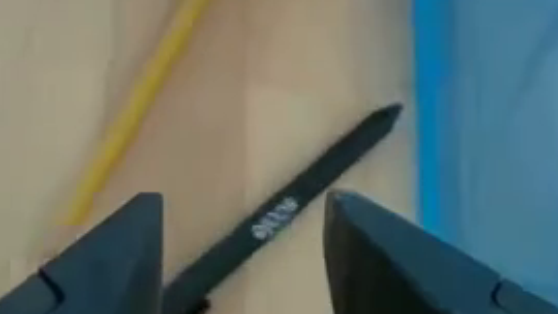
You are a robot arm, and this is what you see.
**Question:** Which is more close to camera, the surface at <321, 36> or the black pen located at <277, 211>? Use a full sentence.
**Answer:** Weighing the surface at <321, 36> against the black pen located at <277, 211> for camera distance, the nearer is the black pen located at <277, 211>.

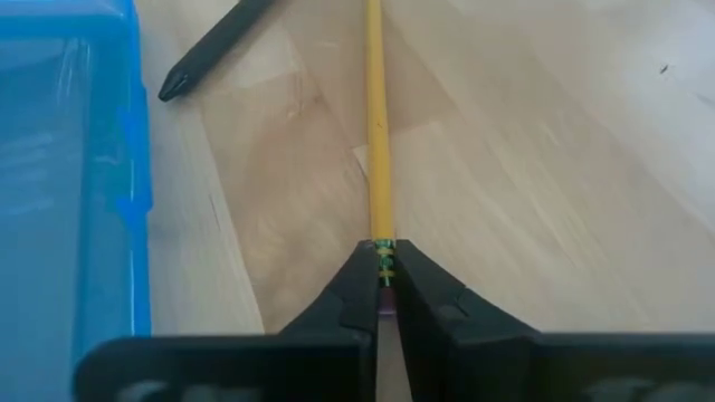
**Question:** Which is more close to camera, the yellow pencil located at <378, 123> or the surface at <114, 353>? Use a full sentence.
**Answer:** Weighing the yellow pencil located at <378, 123> against the surface at <114, 353> for camera distance, the nearer is the surface at <114, 353>.

